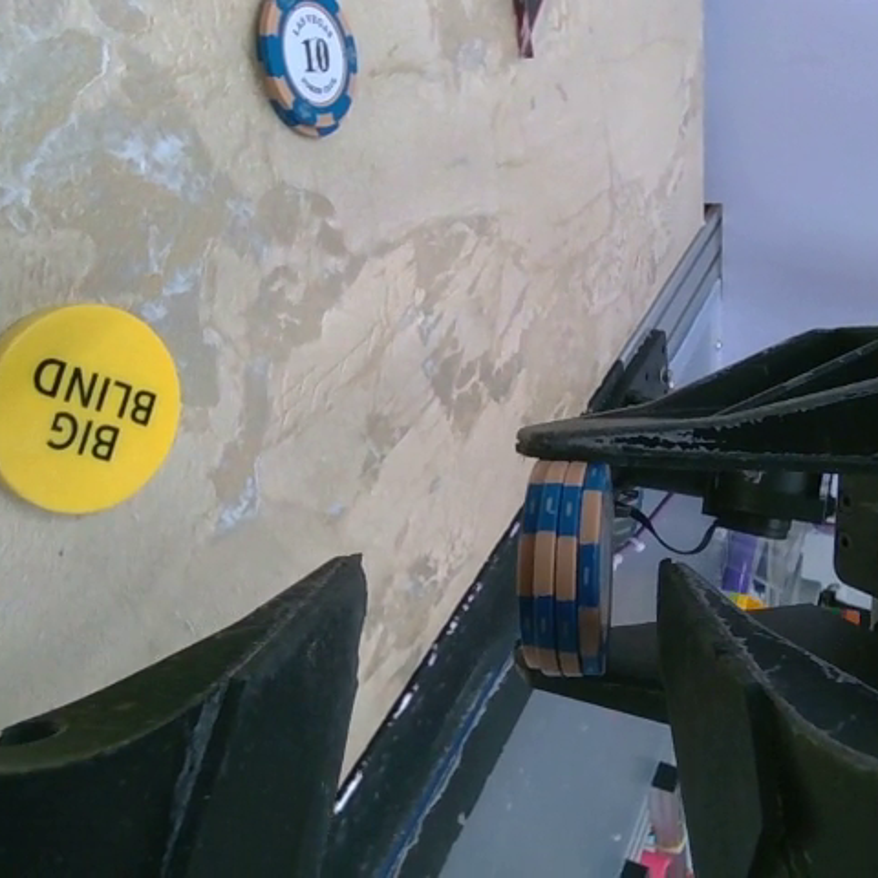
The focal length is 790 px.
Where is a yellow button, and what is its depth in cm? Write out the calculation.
Position in the image: (74, 406)
Opposite edges: (75, 306), (75, 513)
Apparent span = 513 - 306 = 207 px
Real span: about 4.9 cm
Depth = focal length * real span / apparent span = 790 * 4.9 / 207 = 18.7 cm
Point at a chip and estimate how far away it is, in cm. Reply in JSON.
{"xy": [299, 37], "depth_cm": 22.6}
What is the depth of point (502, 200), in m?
0.364
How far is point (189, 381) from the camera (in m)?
0.217
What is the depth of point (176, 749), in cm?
6.9
